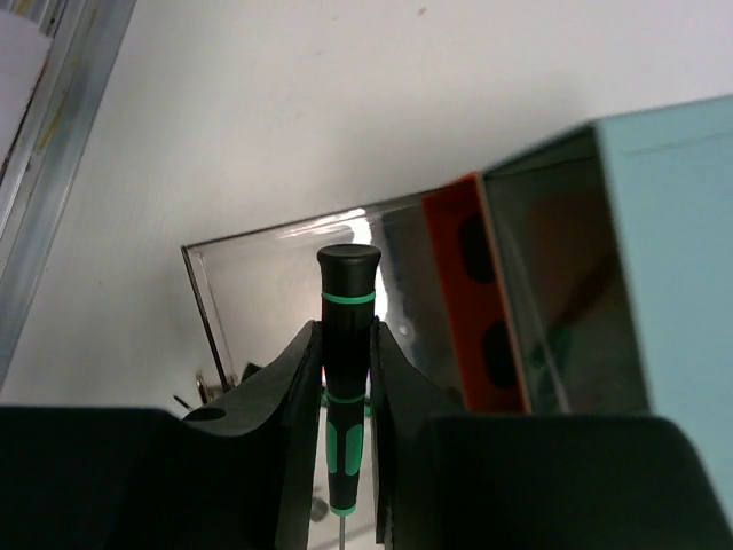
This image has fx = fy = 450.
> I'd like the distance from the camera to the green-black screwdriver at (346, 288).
It's roughly 0.131 m from the lens.
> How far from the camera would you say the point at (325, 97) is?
0.362 m.
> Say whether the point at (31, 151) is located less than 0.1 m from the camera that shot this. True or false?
false
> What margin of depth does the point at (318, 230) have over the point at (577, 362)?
Around 0.166 m deeper.
